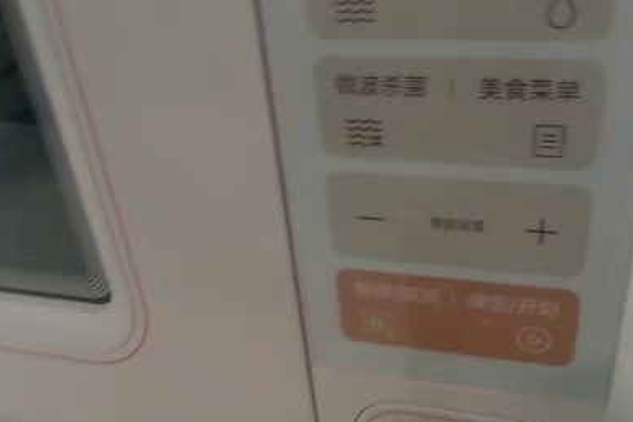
I want to know how far the button near (512, 227) is from the camera. Answer in metres. Approximately 0.145 m.
Length of the button near (512, 227) (longest side) (metres)? Approximately 0.059 m.
